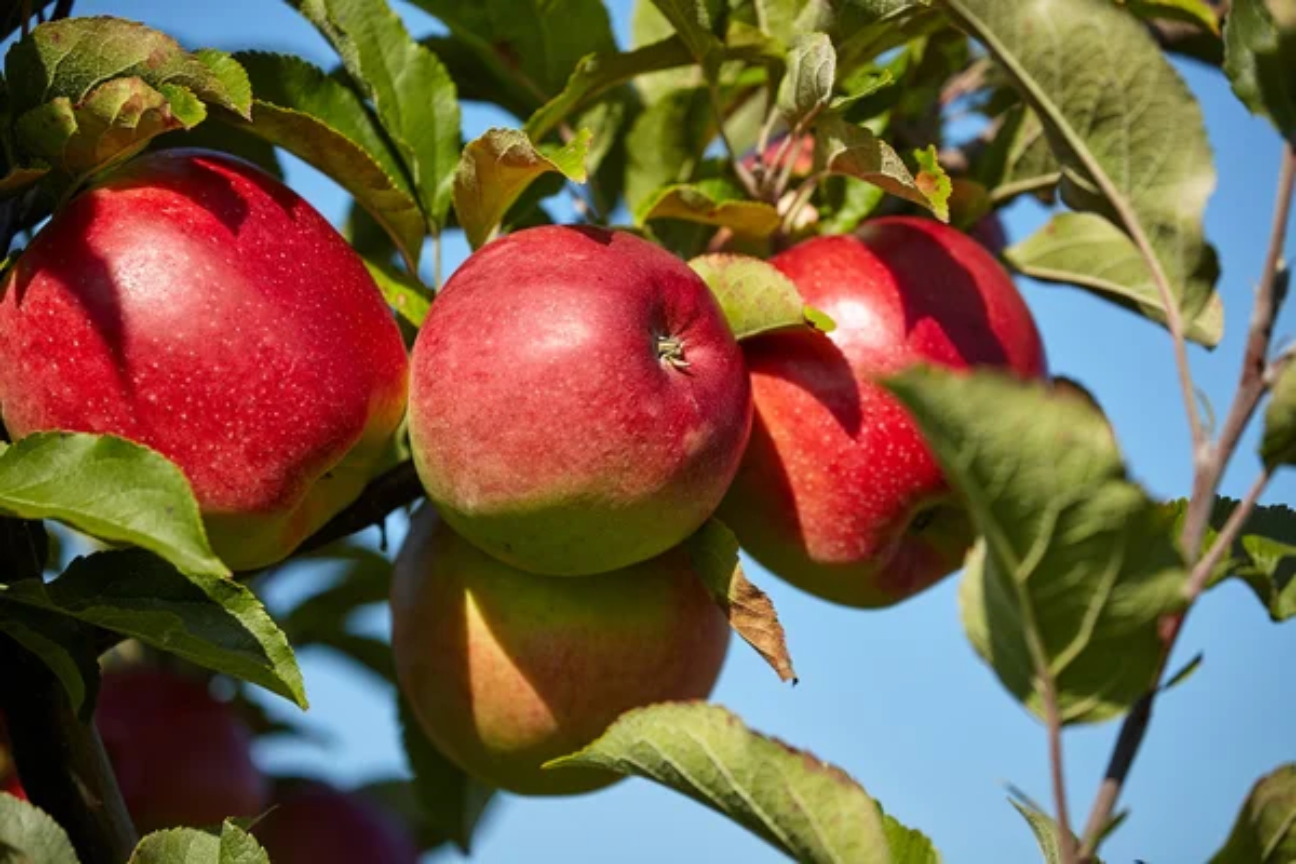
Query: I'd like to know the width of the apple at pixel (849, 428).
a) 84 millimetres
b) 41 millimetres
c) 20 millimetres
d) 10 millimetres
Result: a)
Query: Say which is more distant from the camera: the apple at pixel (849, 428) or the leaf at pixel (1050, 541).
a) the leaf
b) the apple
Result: b)
